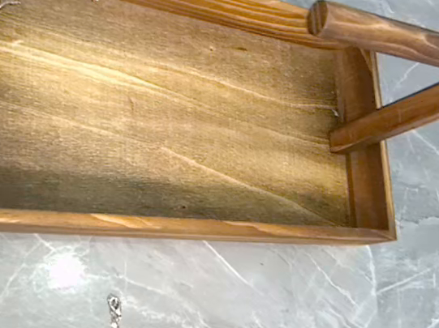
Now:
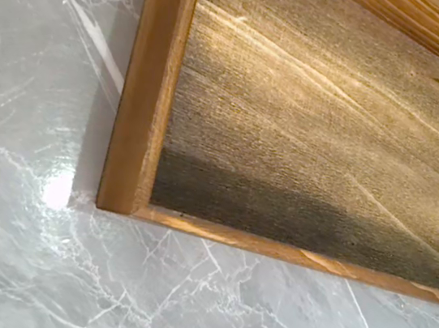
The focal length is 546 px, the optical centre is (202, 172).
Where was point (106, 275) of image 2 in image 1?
out of view
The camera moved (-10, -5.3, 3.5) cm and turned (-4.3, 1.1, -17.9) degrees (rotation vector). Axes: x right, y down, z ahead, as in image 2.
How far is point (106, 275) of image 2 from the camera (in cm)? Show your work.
Same point in image 1: out of view, so can't triangulate
Estimated depth ≈ 23.3 cm
